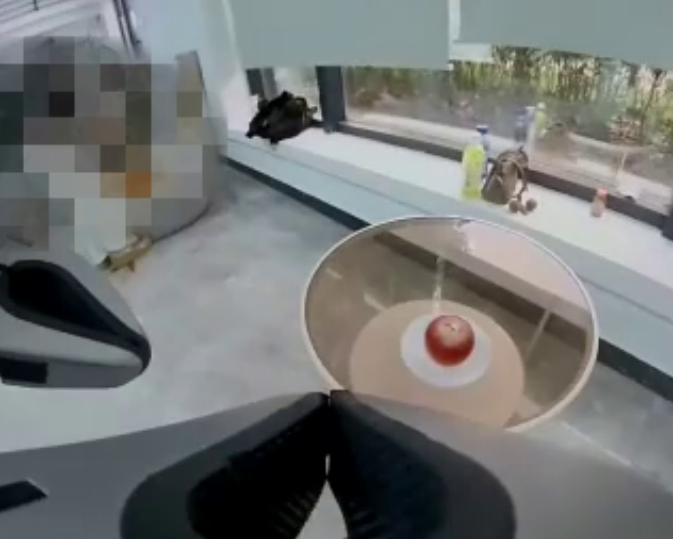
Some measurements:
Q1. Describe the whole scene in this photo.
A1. A gripper's dark fingers point toward a round glass-topped table holding a red fruit on a white plate. Behind it, a bottle and other items sit on a white windowsill, with plants visible outside. The floor is grey, and an area at the upper left has been pixelated.

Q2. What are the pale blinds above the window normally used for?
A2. They are used to block sunlight and give privacy.

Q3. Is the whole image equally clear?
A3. No, it is a bit soft overall, and a patch at the upper left is heavily pixelated.

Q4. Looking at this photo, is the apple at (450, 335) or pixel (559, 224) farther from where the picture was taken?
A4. pixel (559, 224)

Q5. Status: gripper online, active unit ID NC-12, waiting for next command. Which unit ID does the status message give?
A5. NC-12

